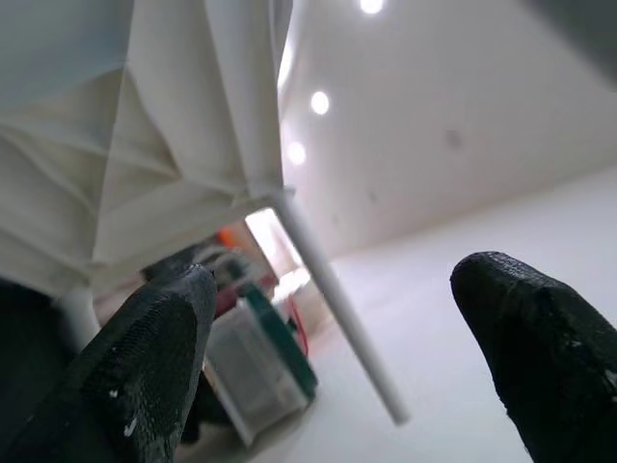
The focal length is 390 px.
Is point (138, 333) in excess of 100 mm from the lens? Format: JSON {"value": false}
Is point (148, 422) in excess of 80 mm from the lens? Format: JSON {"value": false}
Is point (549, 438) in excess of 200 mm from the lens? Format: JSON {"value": false}
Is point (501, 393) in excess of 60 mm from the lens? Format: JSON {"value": true}
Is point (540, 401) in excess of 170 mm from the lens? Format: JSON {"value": false}
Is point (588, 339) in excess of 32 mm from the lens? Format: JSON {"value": true}
